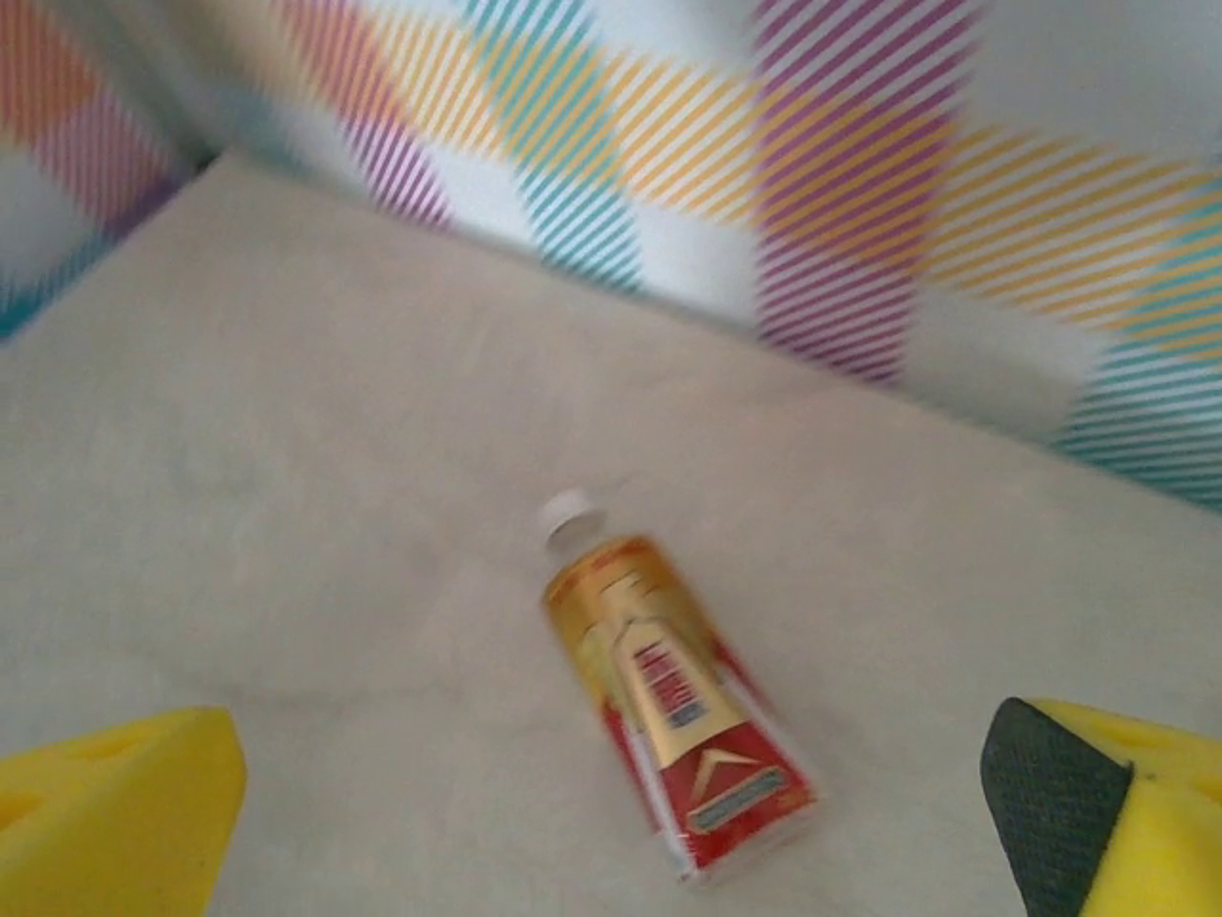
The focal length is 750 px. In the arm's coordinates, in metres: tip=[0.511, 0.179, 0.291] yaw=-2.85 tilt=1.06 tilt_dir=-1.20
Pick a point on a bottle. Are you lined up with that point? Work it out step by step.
Bottle: pixel (722, 782)
Going straight down, the gripper lands at: (708, 897)
Error right in the picture ≈ 0.011 m
Error up in the picture ≈ 0.033 m
Picture right, in the arm's axes = (cos(yaw), sin(yaw)) = (cos(-2.85), sin(-2.85)) = (-0.958, -0.287)
Picture up, in the arm's axes = (-sin(yaw), cos(yaw)) = (0.287, -0.958)
Move = error right · picture right + error up · picture up = 0.011 · (-0.958, -0.287) + 0.033 · (0.287, -0.958) = (-0.001, -0.035) m
Goal = tip + move = (0.511, 0.179) + (-0.001, -0.035) = (0.510, 0.144) m
Length of the move = √((-0.001)² + (-0.035)²) = 0.035 m
Lined up (within 0.02 m)? 0.035 ≥ 0.02, so no
